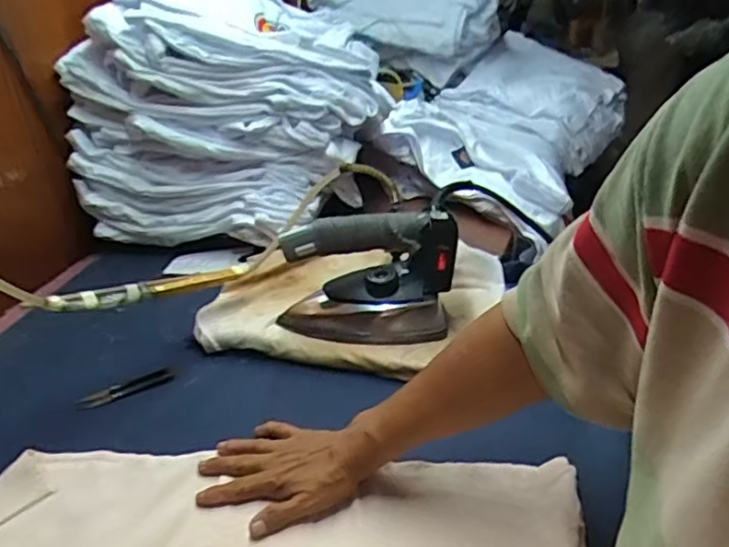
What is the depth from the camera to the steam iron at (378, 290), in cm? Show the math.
Edges: (280, 247), (457, 247)
Real size parallel to the image plane ≈ 20.1 cm
Size in the image = 457 - 280 = 177 px
Focal length ≈ 620 px
Depth = focal length × real size / size in the image = 620 × 20.1 / 177 = 70.4 cm
